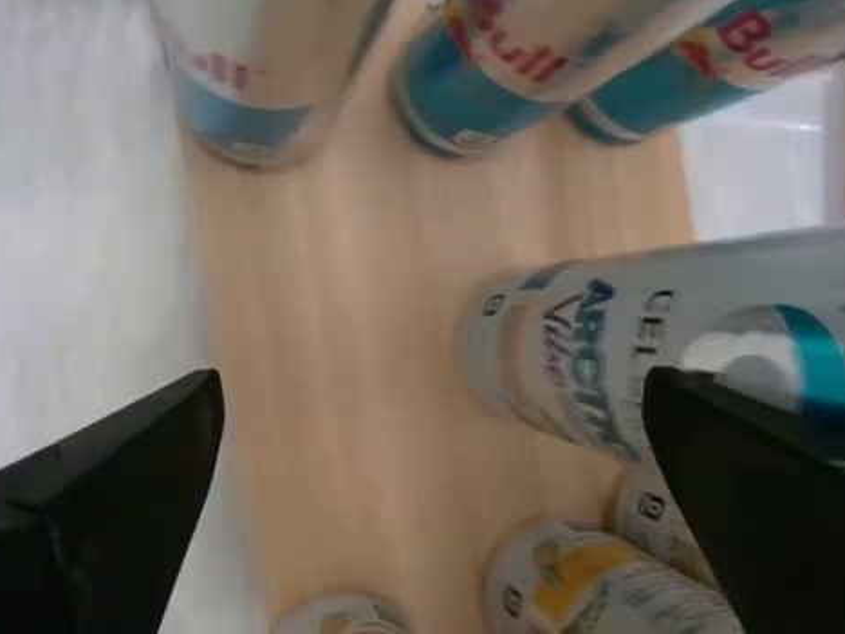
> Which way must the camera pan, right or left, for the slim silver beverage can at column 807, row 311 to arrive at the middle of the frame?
right
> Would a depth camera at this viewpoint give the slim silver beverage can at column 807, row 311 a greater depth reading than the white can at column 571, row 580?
no
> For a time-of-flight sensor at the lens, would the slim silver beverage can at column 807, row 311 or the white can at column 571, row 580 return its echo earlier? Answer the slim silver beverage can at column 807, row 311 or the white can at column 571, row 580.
the slim silver beverage can
